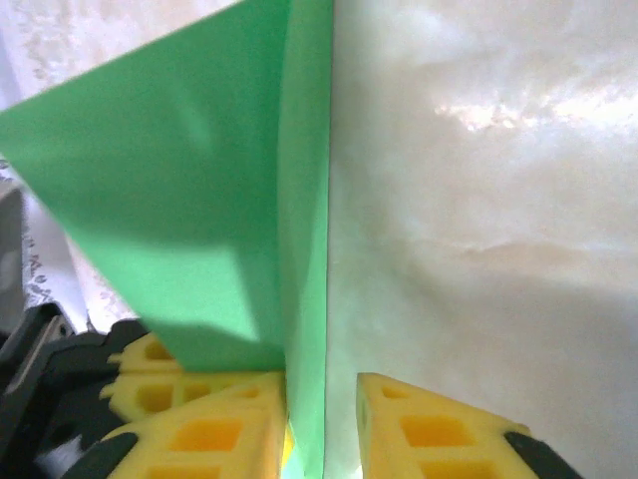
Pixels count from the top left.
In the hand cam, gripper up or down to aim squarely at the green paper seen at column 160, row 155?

up

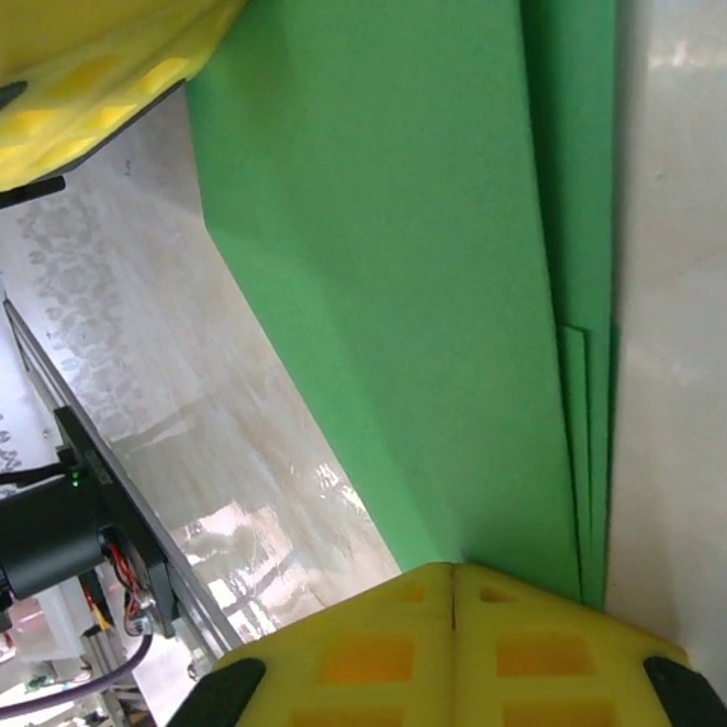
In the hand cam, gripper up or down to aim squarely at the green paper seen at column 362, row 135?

up

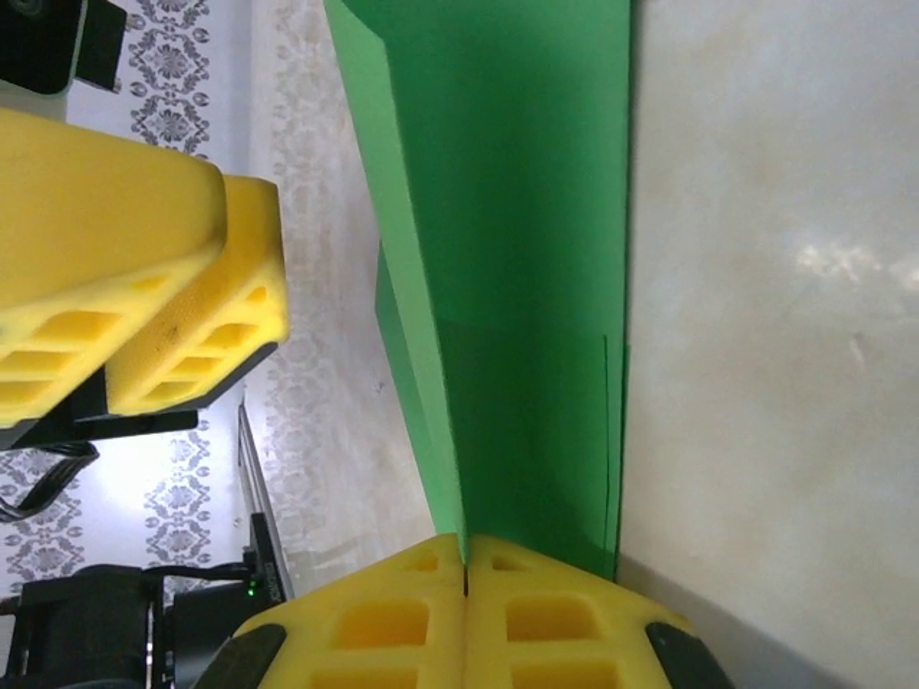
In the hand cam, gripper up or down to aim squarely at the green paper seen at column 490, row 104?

up

